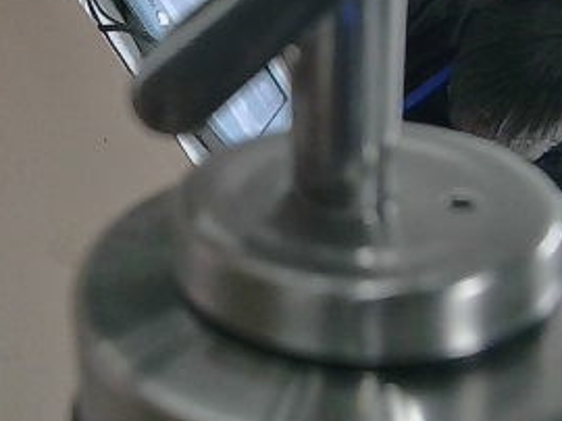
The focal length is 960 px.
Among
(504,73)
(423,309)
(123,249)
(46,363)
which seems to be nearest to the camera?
(423,309)

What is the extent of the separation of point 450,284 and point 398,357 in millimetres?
13

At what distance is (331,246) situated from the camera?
149 millimetres

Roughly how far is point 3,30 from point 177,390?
1.424 ft

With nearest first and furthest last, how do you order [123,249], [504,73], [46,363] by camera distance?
1. [123,249]
2. [46,363]
3. [504,73]

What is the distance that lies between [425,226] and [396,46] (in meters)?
0.029

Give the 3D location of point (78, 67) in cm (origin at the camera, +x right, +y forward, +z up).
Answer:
(-12.5, 58.6, 8.8)

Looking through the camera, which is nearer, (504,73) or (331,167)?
(331,167)

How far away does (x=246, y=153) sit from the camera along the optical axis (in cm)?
17.8

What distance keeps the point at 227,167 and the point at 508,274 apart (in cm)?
5.4

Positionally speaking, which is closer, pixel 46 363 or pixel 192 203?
pixel 192 203

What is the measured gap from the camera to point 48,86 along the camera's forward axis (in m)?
0.550

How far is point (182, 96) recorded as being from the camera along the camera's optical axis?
14.9cm

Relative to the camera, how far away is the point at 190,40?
14.7cm

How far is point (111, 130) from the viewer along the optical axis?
59.0 centimetres

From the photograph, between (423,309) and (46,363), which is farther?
(46,363)

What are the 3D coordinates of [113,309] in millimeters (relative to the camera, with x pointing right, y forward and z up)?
(-27, 157, -16)

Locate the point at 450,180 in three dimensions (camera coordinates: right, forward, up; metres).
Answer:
(0.029, 0.166, 0.005)

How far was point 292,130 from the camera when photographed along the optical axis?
0.160 m

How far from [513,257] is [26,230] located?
0.370 meters

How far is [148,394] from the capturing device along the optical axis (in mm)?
143

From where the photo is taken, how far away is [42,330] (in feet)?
1.506
